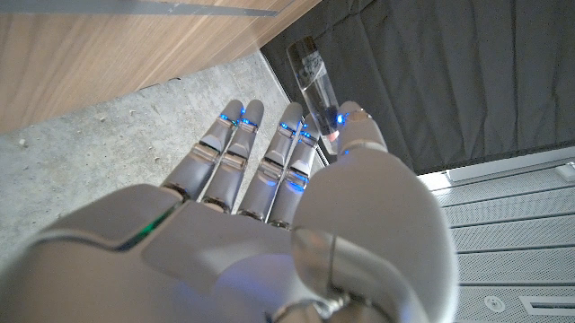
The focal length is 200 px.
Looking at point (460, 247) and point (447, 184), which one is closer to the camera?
point (460, 247)

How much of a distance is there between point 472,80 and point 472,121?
16.4 centimetres

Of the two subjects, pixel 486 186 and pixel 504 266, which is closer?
pixel 504 266

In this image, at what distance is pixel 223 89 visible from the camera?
1.937 ft

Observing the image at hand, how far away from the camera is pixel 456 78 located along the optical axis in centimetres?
73.5

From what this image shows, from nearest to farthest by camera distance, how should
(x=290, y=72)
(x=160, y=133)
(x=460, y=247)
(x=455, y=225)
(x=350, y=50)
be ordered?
1. (x=160, y=133)
2. (x=350, y=50)
3. (x=290, y=72)
4. (x=460, y=247)
5. (x=455, y=225)

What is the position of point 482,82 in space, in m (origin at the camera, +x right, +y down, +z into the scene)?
(0.719, -0.281, 0.718)

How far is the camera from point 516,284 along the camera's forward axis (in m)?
1.050

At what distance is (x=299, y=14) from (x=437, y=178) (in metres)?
1.892

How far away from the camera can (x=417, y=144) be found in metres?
0.923

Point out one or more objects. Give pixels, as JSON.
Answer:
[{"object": "lipstick", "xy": [314, 80]}]

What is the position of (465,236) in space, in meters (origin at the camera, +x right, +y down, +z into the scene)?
(1.228, 0.437, 1.341)

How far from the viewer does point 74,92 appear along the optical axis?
24.6 centimetres

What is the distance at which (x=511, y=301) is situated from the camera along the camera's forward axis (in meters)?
1.014

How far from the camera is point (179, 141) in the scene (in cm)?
43.0

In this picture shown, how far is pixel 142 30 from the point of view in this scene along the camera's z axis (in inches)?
8.42

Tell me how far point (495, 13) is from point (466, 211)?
4.342ft

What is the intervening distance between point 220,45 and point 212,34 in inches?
3.26
